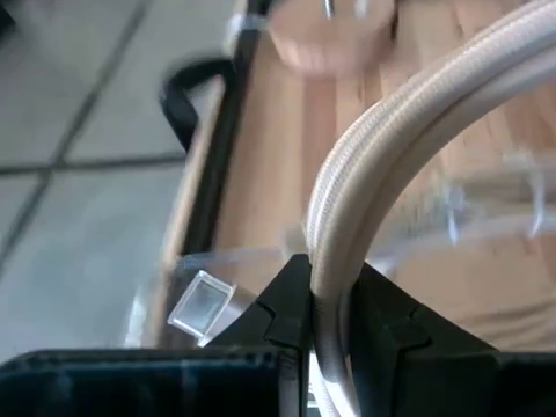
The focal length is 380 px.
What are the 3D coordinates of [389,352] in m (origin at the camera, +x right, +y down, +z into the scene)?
(0.019, 0.024, 0.062)

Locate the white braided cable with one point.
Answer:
[326, 278]

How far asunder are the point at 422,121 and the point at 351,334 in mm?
51

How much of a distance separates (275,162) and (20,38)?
138.02 inches

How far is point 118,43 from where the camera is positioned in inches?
101.02

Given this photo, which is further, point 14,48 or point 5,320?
point 14,48

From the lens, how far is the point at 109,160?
6.034ft

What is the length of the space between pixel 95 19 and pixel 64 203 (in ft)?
6.080

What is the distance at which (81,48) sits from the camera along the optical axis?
2.650 m

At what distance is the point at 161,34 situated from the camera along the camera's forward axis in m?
2.510

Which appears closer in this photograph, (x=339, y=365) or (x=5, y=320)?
(x=339, y=365)

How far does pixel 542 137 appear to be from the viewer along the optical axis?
11.24 inches

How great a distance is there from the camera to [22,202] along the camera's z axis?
1812 millimetres

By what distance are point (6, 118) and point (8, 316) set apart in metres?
1.419

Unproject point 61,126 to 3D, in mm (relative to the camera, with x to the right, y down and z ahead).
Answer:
(-1184, -449, 2122)

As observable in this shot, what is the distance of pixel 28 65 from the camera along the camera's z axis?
2.665 metres

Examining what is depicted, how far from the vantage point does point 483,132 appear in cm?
30.3

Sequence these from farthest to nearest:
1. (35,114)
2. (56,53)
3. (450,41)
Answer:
1. (56,53)
2. (35,114)
3. (450,41)
